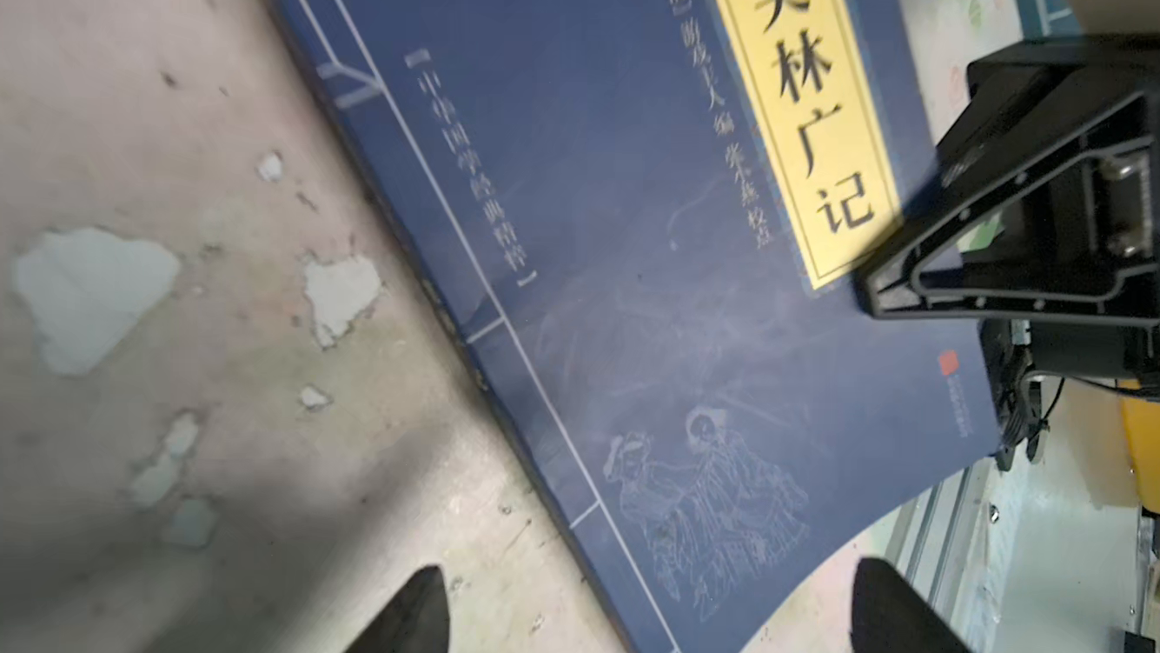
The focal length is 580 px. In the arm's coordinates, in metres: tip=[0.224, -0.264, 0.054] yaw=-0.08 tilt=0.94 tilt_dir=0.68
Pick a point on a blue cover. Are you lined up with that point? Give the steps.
Blue cover: at (725, 420)
Where the gripper would land if lowered straight down: (479, 518)
Offset right in the image ~ 0.053 m
Offset up in the image ~ 0.016 m
Image right, in the arm's axes = (cos(yaw), sin(yaw)) = (cos(-0.08), sin(-0.08)) = (0.997, -0.080)
Image up, in the arm's axes = (-sin(yaw), cos(yaw)) = (0.080, 0.997)
Move = offset right * image right + offset up * image up = 0.053 * (0.997, -0.080) + 0.016 * (0.080, 0.997) = (0.054, 0.012) m
Target = tip + move = (0.224, -0.264) + (0.054, 0.012) = (0.278, -0.252) m
Length of the move = sqrt(0.054**2 + 0.012**2) = 0.055 m
Lined up (within 0.02 m)? 0.055 >= 0.02, so no
